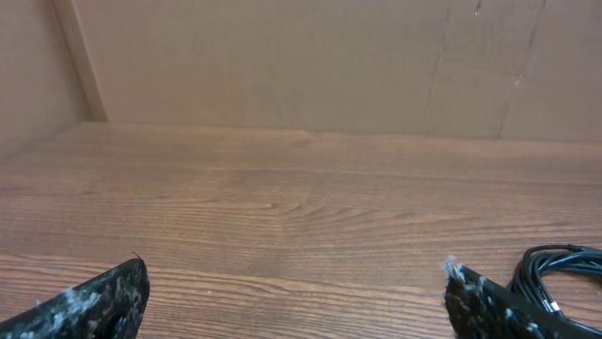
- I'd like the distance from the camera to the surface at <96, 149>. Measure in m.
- Depth: 0.554 meters.
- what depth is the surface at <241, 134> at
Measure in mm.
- 604 millimeters or so.
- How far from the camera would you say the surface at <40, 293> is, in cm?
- Its depth is about 28.8 centimeters.
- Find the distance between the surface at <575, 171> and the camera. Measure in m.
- Looks like 0.474 meters.
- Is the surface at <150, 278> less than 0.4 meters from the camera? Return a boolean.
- True
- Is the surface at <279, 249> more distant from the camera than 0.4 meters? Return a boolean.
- False
